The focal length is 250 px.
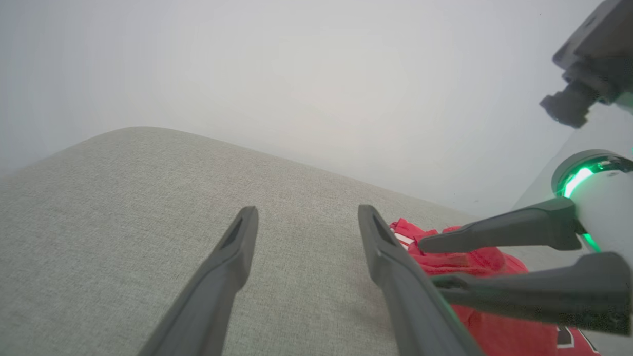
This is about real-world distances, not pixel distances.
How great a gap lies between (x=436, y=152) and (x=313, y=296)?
509 mm

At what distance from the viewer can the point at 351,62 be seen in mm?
519

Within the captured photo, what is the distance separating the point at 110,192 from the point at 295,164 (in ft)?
0.822

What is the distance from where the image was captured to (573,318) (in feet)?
0.290

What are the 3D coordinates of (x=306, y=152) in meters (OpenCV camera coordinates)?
(-0.026, -0.062, 0.628)

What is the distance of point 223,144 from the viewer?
43.1cm

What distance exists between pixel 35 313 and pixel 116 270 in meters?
0.052

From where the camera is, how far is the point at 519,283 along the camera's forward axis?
9.8 cm

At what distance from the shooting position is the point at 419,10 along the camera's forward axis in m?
0.464

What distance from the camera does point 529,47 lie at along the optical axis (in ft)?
1.587

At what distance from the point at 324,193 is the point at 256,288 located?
6.94 inches

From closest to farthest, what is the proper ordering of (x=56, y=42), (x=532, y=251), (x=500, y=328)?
(x=500, y=328) < (x=532, y=251) < (x=56, y=42)

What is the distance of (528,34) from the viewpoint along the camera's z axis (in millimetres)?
472

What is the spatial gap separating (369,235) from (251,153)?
0.364m

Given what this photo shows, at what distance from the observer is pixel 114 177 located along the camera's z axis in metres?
0.289

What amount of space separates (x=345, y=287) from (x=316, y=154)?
42.6 centimetres

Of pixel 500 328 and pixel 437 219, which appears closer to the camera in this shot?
pixel 500 328

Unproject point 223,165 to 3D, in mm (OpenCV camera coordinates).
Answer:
(-137, -18, 368)

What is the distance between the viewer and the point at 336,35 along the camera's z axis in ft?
1.620

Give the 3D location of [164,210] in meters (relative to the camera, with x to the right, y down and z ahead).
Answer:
(-0.160, 0.034, 0.262)

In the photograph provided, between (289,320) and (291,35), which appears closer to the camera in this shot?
(289,320)

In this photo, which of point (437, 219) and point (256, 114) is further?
point (256, 114)

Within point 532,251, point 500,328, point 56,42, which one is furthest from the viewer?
point 56,42
